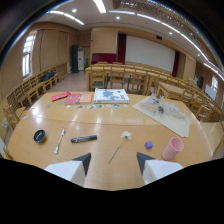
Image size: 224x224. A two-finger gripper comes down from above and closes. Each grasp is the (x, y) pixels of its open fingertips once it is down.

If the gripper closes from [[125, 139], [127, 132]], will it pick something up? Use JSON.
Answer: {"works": true}

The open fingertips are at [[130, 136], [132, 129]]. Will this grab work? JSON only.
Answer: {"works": false, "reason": "finger_hits_object"}

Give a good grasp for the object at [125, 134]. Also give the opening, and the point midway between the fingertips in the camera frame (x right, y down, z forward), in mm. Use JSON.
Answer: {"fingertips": [[119, 133], [133, 137]], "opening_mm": 82, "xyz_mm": [76, 120, 444]}

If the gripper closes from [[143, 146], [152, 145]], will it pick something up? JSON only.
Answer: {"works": true}

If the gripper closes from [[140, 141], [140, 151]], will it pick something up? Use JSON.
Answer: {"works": false, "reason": "misses"}

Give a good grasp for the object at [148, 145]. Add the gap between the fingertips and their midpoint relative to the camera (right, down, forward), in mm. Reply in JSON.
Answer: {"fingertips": [[145, 140], [149, 152]], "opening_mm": 69, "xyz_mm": [176, 169, 388]}

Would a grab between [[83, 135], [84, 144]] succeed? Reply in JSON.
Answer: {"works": true}

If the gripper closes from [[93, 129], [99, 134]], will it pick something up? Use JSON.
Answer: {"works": false, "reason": "misses"}

